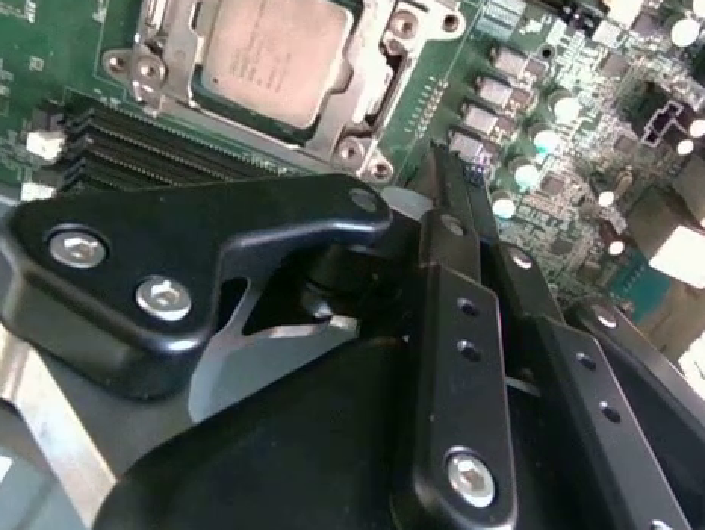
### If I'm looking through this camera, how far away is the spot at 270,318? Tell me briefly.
Maybe 10.7 cm.

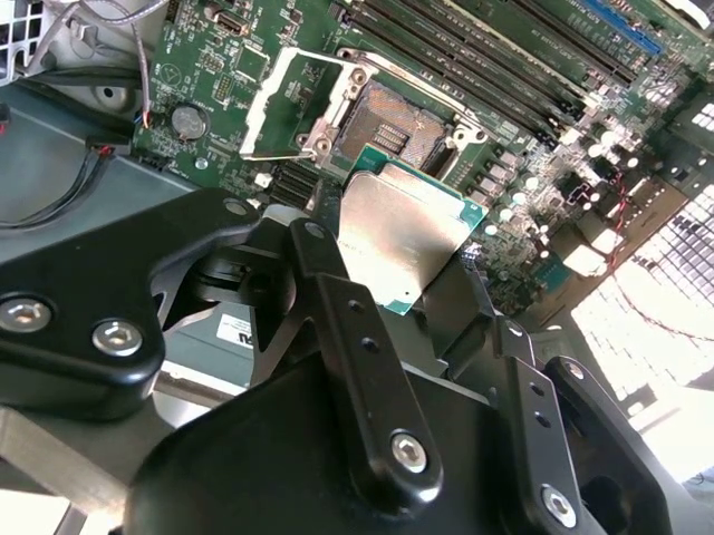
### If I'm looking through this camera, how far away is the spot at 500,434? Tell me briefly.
Maybe 8.3 cm.

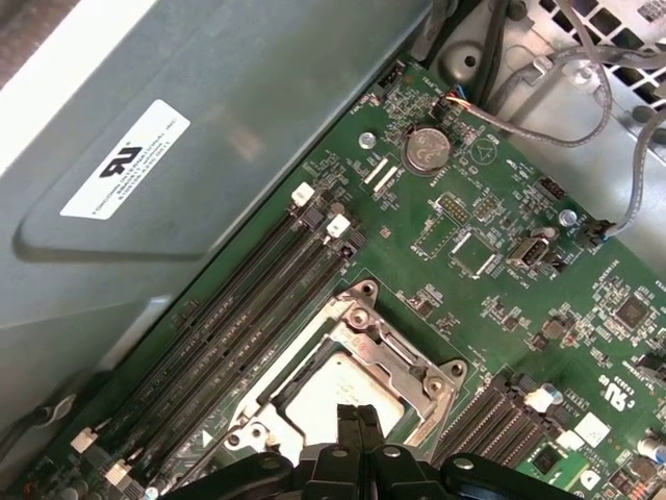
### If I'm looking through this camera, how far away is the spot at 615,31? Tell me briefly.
Maybe 18.0 cm.

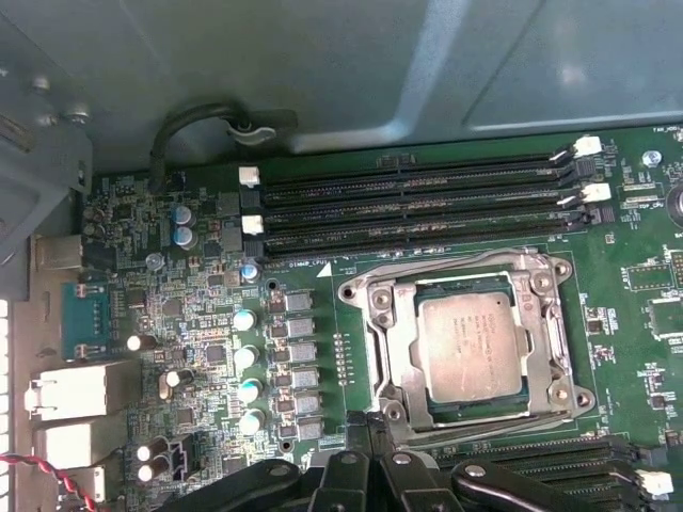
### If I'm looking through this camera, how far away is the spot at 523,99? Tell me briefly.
Maybe 16.4 cm.

